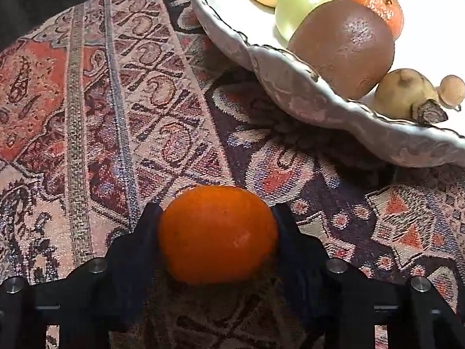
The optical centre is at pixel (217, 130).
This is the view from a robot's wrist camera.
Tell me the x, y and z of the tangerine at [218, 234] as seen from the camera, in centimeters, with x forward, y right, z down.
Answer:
(9.1, 0.1, 3.2)
